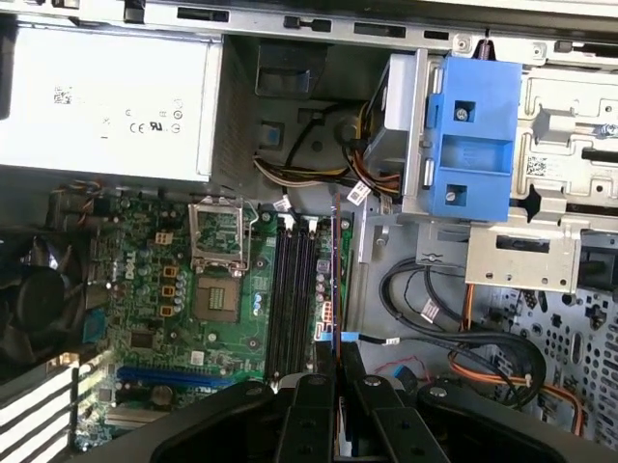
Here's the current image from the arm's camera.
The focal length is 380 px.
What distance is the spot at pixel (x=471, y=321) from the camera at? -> 0.339m
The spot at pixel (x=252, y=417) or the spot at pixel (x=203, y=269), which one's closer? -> The spot at pixel (x=252, y=417)
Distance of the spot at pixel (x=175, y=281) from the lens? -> 0.354m
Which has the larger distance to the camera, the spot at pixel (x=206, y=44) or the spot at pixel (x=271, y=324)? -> The spot at pixel (x=271, y=324)
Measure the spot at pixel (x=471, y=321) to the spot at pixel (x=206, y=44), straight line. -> 0.301m
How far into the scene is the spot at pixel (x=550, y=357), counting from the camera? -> 0.282m
